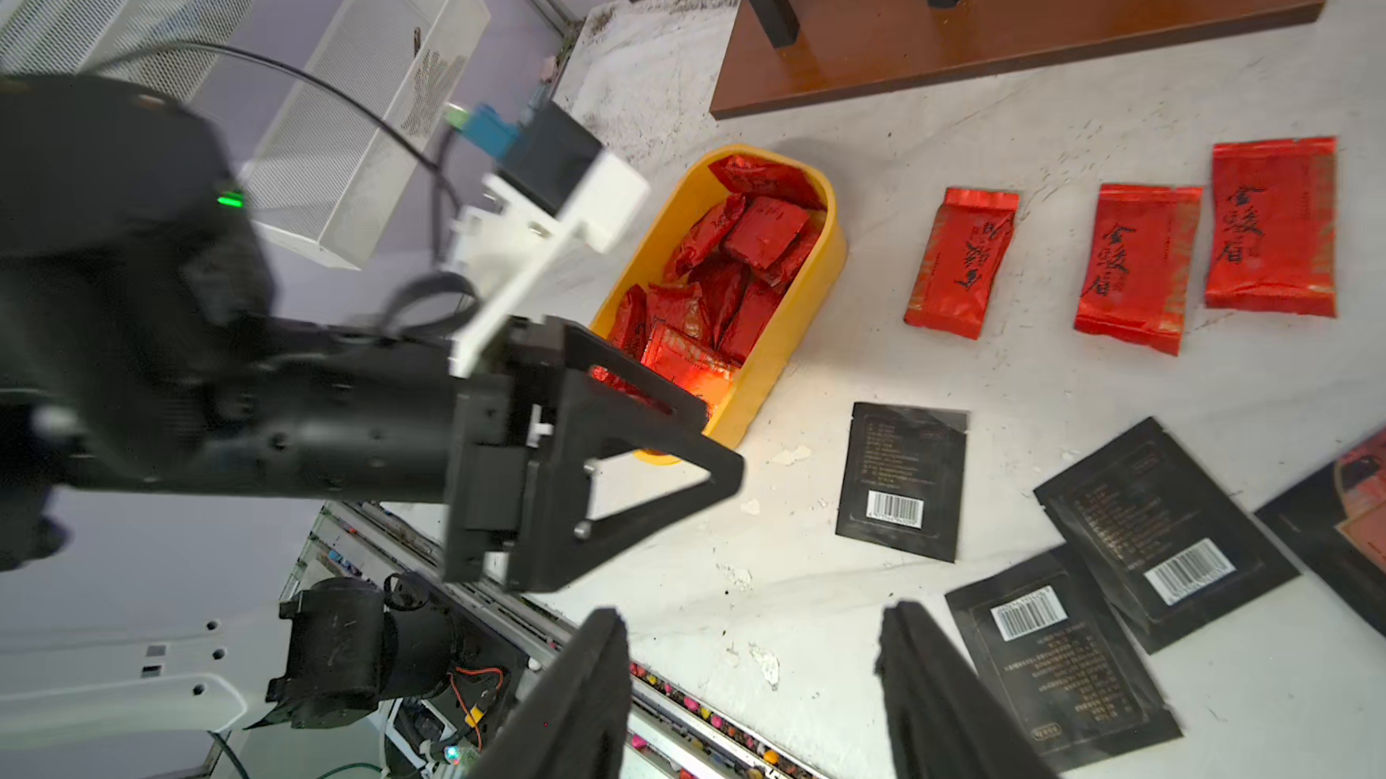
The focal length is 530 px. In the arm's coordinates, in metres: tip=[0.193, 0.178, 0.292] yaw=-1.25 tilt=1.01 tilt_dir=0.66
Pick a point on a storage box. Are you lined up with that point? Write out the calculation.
Storage box: at (793, 327)
Where the gripper would land if it went straight down: (971, 623)
Gap right in the picture ≈ -0.091 m
Gap up in the picture ≈ 0.184 m
Picture right, in the arm's axes = (cos(yaw), sin(yaw)) = (cos(-1.25), sin(-1.25)) = (0.315, -0.949)
Picture up, in the arm's axes = (-sin(yaw), cos(yaw)) = (0.949, 0.315)
Move = gap right × picture right + gap up × picture up = -0.091 × (0.315, -0.949) + 0.184 × (0.949, 0.315) = (0.146, 0.144) m
Target = tip + move = (0.193, 0.178) + (0.146, 0.144) = (0.339, 0.322) m
Distance to move = √(0.146² + 0.144²) = 0.205 m
Lined up (within 0.02 m)? 0.205 ≥ 0.02, so no
